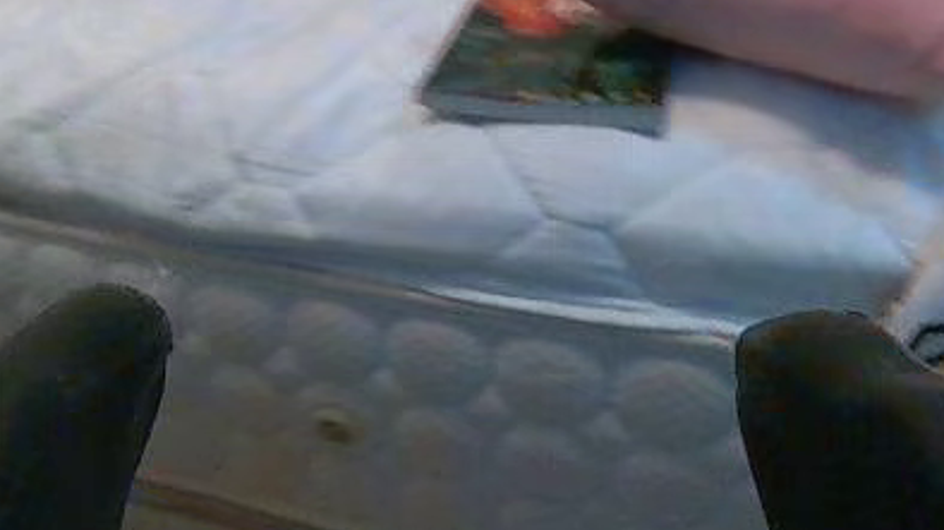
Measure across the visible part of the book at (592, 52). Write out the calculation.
Actual span ~ 13.7 cm
Opposite edges: (450, 36), (669, 61)
Apparent span = sqrt((669 - 450)**2 + (61 - 36)**2) = 220 px
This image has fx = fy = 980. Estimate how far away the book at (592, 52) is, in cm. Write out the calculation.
Distance = focal length * actual span / apparent span = 980 * 13.7 / 220 = 61.0 cm
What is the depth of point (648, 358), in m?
0.504
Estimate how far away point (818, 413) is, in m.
0.084
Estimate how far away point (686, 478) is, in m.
0.529
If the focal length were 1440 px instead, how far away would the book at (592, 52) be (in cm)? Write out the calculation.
Distance = focal length * actual span / apparent span = 1440 * 13.7 / 220 = 89.7 cm
